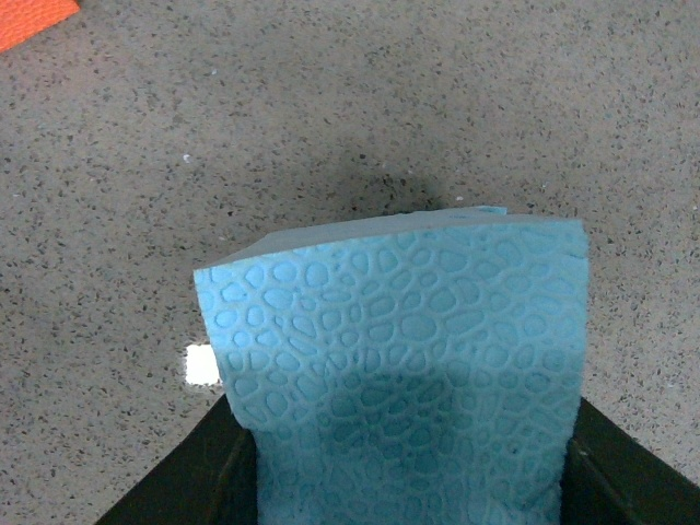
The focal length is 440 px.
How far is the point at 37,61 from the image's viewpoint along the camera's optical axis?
199 millimetres

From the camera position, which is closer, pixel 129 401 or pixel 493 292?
pixel 493 292

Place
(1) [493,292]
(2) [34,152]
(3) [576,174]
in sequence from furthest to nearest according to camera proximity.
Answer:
(3) [576,174] > (2) [34,152] > (1) [493,292]

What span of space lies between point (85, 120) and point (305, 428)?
19.9 centimetres

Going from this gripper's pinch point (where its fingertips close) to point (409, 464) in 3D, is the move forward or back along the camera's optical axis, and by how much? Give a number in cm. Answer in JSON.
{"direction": "back", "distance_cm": 3.3}

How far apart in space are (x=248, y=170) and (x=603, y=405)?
0.22m

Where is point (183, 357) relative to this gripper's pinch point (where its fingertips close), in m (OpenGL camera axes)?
(-0.088, -0.021, -0.105)

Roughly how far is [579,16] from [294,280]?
23.9 centimetres

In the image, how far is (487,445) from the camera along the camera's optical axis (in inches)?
2.65

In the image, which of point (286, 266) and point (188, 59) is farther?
point (188, 59)

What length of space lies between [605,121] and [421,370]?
8.62 inches

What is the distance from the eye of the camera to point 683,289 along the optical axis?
0.23m

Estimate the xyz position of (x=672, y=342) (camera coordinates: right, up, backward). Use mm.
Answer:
(172, -39, -230)

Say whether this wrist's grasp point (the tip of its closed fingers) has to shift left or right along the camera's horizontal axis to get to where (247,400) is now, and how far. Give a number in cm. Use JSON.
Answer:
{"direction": "left", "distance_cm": 2.5}

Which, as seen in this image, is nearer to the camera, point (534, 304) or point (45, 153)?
point (534, 304)

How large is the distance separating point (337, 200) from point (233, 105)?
67mm

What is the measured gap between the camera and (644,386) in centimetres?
22.9

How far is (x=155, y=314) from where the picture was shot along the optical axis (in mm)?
205

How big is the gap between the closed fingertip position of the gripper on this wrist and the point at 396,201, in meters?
0.13

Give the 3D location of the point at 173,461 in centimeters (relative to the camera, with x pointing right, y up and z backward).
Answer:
(-2.6, -2.8, -6.4)

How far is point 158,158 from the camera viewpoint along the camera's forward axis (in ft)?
0.67

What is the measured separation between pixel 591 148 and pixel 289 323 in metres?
0.22

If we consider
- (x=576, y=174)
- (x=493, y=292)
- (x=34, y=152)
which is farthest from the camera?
(x=576, y=174)

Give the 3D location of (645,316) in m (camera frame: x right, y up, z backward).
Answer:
(0.157, -0.025, -0.228)

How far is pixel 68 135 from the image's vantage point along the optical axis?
201mm

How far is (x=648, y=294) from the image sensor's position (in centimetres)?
22.8

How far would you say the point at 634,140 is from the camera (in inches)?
8.89
